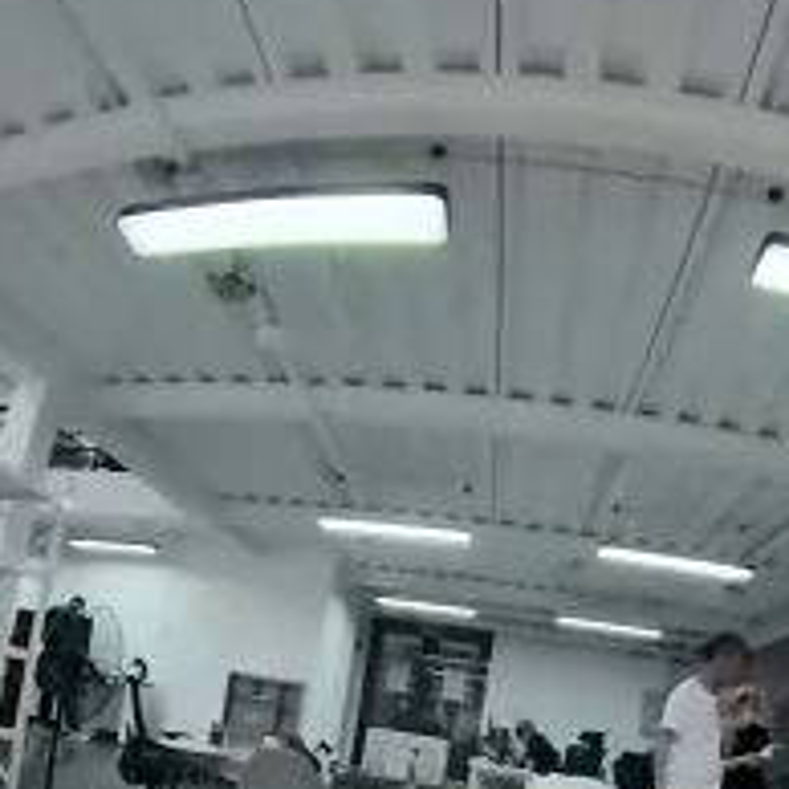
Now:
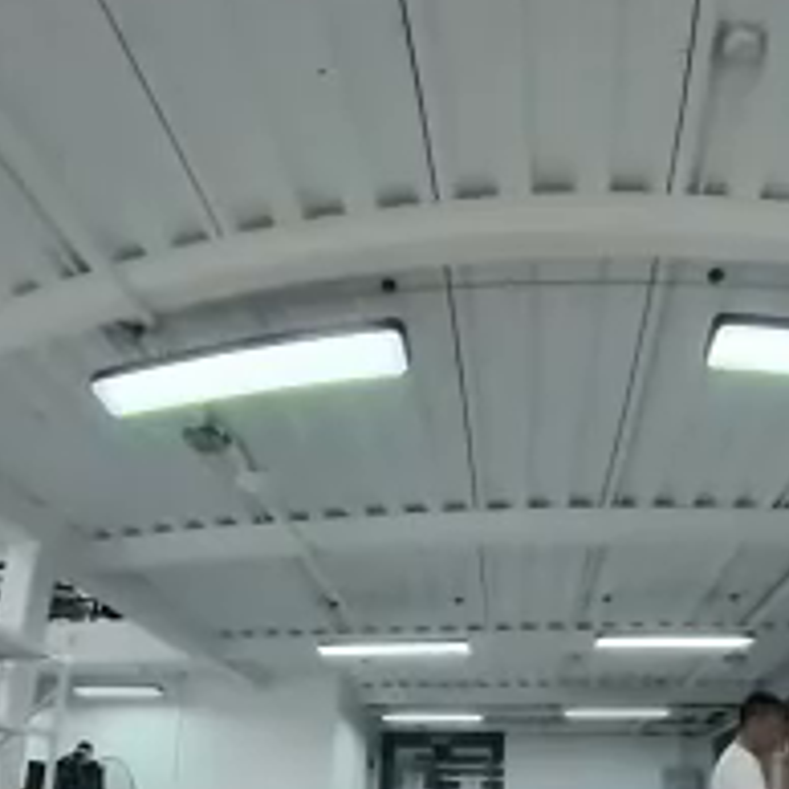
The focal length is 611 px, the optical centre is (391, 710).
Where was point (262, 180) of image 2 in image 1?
[319, 29]
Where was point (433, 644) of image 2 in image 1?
[435, 531]
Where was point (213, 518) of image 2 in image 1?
[227, 373]
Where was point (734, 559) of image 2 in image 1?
[749, 489]
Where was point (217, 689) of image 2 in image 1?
[213, 553]
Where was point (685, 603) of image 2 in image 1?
[693, 527]
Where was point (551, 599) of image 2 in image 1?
[560, 502]
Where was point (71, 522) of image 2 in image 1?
[81, 365]
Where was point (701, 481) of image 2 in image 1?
[728, 404]
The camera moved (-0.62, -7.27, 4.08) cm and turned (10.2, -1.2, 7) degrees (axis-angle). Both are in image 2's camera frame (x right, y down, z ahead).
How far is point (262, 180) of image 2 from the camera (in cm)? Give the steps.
In image 1: (319, 29)
Lens distortion: too large to triangulate
Depth ~ 152.6 cm
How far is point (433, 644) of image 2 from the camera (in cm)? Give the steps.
In image 1: (435, 531)
Lens distortion: small
Without the rotation = (435, 531) rotated by (-10.2, 1.2, -7) degrees = (431, 639)
Parallax in y = 639 - 644 = -5 px, too small to triangulate
Depth ~ 457.8 cm
